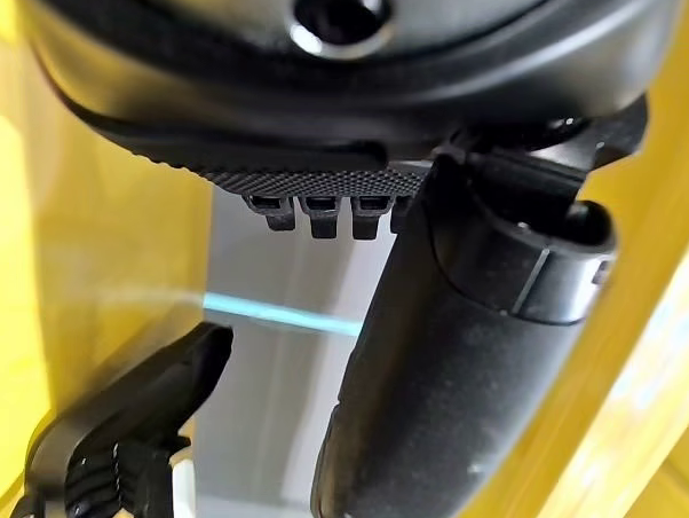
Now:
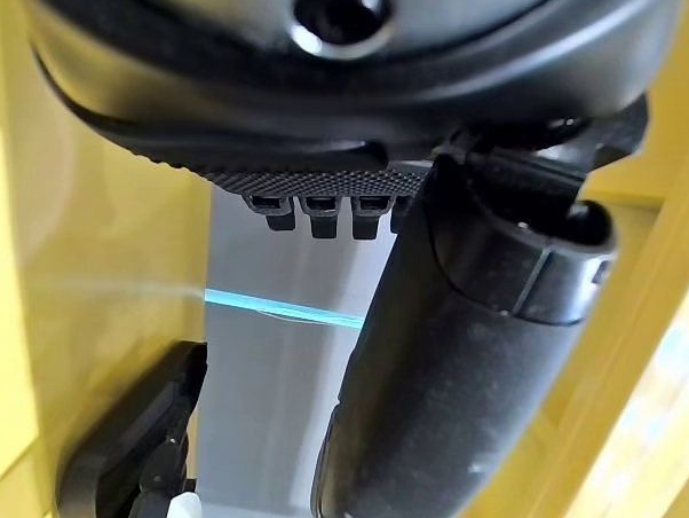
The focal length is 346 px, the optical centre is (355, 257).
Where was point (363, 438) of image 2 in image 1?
on the gripper
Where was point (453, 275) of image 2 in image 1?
on the gripper
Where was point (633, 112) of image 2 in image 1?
on the gripper
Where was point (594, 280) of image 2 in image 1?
on the gripper
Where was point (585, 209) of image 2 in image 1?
on the gripper
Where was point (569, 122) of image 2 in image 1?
on the gripper
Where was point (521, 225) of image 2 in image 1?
on the gripper
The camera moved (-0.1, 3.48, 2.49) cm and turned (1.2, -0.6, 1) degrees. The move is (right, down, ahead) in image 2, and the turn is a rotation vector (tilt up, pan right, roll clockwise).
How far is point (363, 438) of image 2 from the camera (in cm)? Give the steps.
Match in image 1: it moves with the camera, so can't triangulate
Depth ≈ 8.8 cm
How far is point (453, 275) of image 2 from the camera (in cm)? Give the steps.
Match in image 1: it moves with the camera, so can't triangulate
Depth ≈ 6.7 cm
